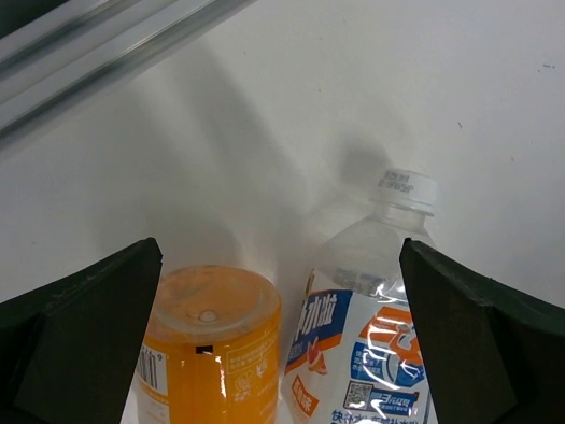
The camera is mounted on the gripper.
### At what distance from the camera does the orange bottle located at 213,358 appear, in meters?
0.160

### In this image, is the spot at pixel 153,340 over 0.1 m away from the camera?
Yes.

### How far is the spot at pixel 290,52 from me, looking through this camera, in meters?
0.225

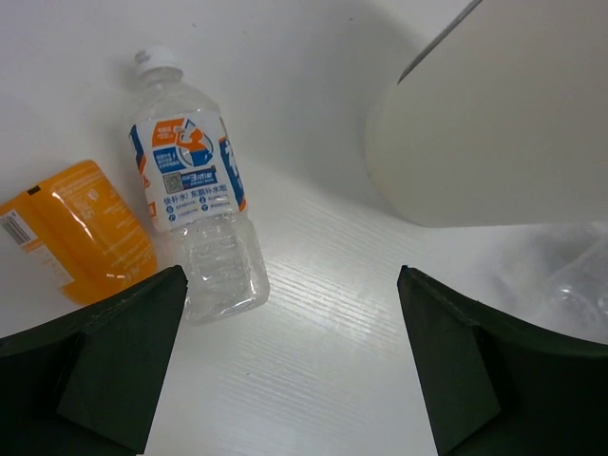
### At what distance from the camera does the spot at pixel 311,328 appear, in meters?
0.319

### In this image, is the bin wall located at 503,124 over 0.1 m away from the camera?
Yes.

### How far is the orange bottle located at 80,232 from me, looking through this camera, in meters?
0.212

